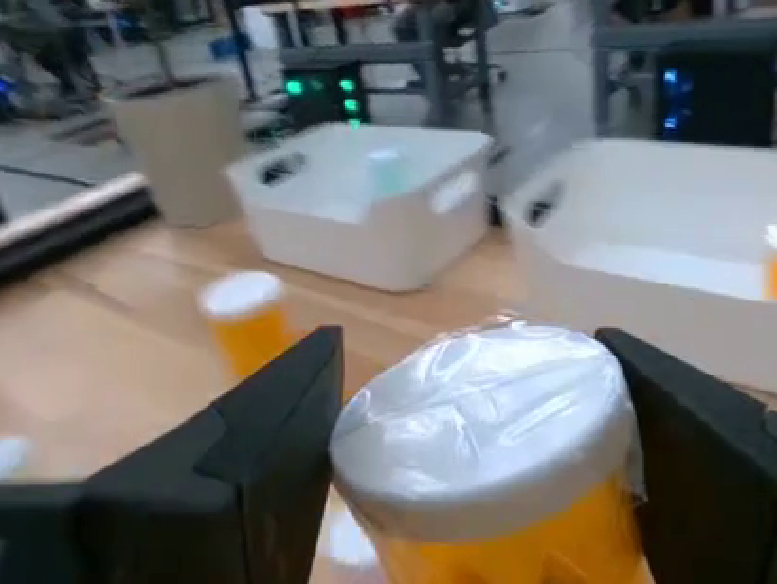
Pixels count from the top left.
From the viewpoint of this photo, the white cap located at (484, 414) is 85 mm away.
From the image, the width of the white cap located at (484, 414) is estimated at 42 mm.
